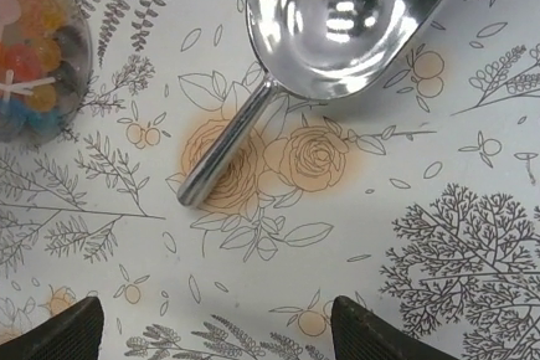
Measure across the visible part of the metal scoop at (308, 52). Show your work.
True span ~ 5.0 cm
Opposite edges: (246, 1), (356, 92)
Apparent span = sqrt((356 - 246)**2 + (92 - 1)**2) = 143 px
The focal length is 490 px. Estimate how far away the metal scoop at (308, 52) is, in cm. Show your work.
Distance from the camera = focal length * true span / apparent span = 490 * 5.0 / 143 = 17.1 cm
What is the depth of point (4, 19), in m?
0.196
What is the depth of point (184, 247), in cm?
22.3
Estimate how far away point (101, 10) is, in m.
0.235
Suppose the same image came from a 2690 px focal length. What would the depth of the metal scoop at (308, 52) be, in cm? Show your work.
Distance from the camera = focal length * true span / apparent span = 2690 * 5.0 / 143 = 94.1 cm
